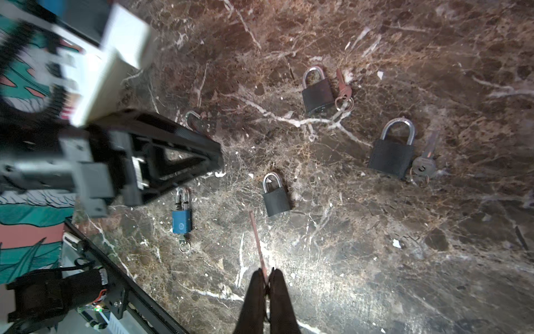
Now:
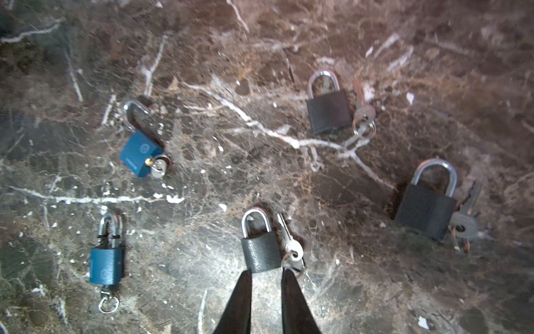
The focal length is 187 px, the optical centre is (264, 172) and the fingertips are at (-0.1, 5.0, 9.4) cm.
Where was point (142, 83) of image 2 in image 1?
[195, 99]
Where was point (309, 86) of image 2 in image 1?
[303, 80]
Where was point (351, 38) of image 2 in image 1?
[333, 38]
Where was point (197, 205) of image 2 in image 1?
[234, 176]
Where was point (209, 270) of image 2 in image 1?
[244, 219]
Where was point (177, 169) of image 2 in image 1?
[220, 153]
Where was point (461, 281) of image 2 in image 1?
[425, 210]
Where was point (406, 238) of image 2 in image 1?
[381, 182]
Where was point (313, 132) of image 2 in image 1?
[308, 113]
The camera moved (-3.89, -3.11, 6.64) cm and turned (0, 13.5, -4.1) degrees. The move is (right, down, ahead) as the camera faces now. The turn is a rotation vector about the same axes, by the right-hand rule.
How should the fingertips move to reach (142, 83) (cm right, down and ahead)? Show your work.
Same point in image 1: (195, 99)
Lens distortion: small
Corrected for the turn = (195, 99) rotated by (0, -13.5, 4.1) degrees = (146, 83)
Shift in x = 146 - 142 = 4 px, too small to triangulate
Depth by eye ~ 22.4 cm
Right of the camera ~ -14.7 cm
Down from the camera ~ -10.0 cm
Offset = (right, down, depth) - fingertips = (-14.7, -10.0, 22.4) - (-0.1, 5.0, 9.4) = (-14.6, -15.0, 13.0) cm
Would the fingertips close on that exact spot? no
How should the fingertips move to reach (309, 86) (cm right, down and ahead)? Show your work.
Same point in image 1: (303, 80)
Lens distortion: small
Corrected for the turn = (303, 80) rotated by (0, -13.5, 4.1) degrees = (265, 84)
Shift in x = 265 - 309 = -44 px
Pixels from centre = 265 - 264 = 1 px
Depth = (focal length * move right - pixels from centre * move ahead) / shift = (187 * (-3.89) - 1 * 6.64) / (-44) = (-727.43 - 6.64) / (-44) = -734.07 / (-44) = 16.7 cm
Right of the camera ~ 4.0 cm
Down from the camera ~ -7.2 cm
Offset = (right, down, depth) - fingertips = (4.0, -7.2, 16.7) - (-0.1, 5.0, 9.4) = (4.1, -12.2, 7.3) cm
Would the fingertips close on that exact spot? no
